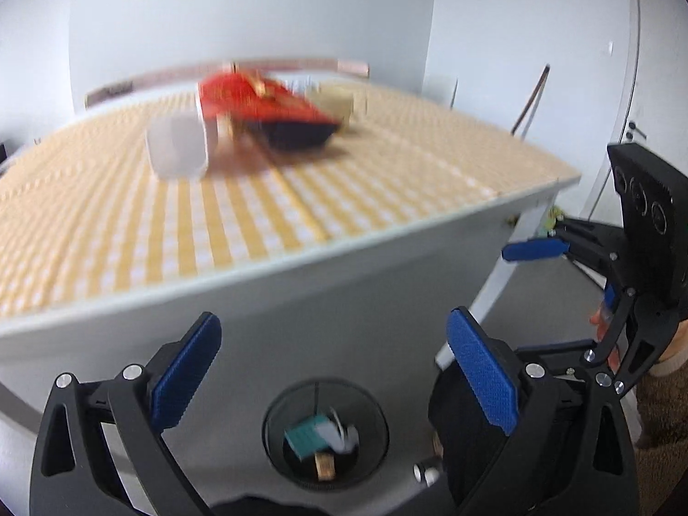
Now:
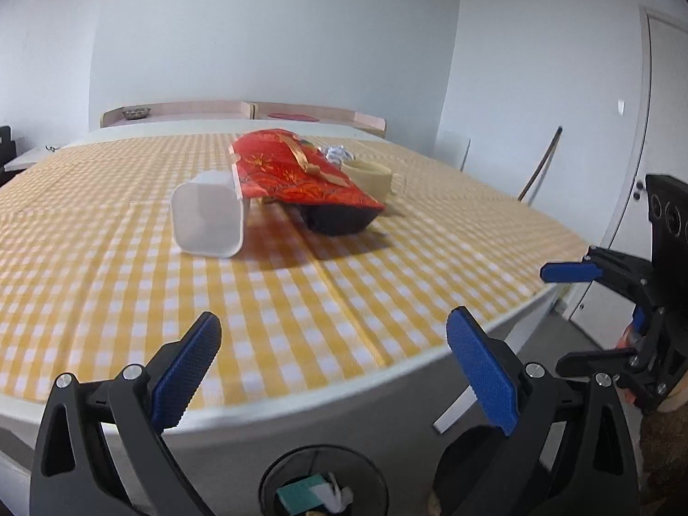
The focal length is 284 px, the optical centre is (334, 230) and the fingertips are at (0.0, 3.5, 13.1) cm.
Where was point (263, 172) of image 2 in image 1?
[223, 101]
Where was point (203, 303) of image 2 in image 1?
[173, 211]
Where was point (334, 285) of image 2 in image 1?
[288, 185]
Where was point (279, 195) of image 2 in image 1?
[236, 114]
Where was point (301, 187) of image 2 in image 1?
[256, 109]
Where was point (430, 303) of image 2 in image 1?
[382, 197]
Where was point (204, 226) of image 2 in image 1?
[176, 153]
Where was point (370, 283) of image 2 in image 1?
[324, 183]
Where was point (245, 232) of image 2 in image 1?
[213, 154]
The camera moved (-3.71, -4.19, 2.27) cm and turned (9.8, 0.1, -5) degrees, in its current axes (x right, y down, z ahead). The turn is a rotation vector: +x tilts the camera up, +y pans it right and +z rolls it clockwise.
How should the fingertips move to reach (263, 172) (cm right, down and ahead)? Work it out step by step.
Match in image 1: (223, 101)
Lens distortion: too large to triangulate
Estimated depth ≈ 22.4 cm
Right of the camera ≈ -5.8 cm
Down from the camera ≈ -4.7 cm
From the fingertips = (right, down, depth) − fingertips = (-5.8, -4.7, 22.4) − (0.0, 3.5, 13.1) = (-5.8, -8.2, 9.3) cm
Between the fingers? no
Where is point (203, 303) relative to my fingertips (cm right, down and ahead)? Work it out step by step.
Match in image 1: (173, 211)
Lens distortion: too large to triangulate
Estimated depth ≈ 17.2 cm
Right of the camera ≈ -8.8 cm
Down from the camera ≈ 4.9 cm
From the fingertips = (right, down, depth) − fingertips = (-8.8, 4.9, 17.2) − (0.0, 3.5, 13.1) = (-8.8, 1.4, 4.1) cm
Between the fingers? no
